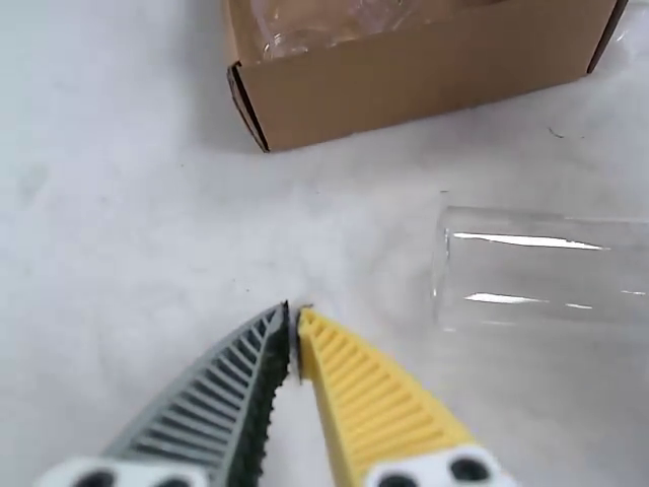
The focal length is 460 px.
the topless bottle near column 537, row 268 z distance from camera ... 171 mm
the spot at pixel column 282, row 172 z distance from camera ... 209 mm
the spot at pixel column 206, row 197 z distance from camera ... 216 mm
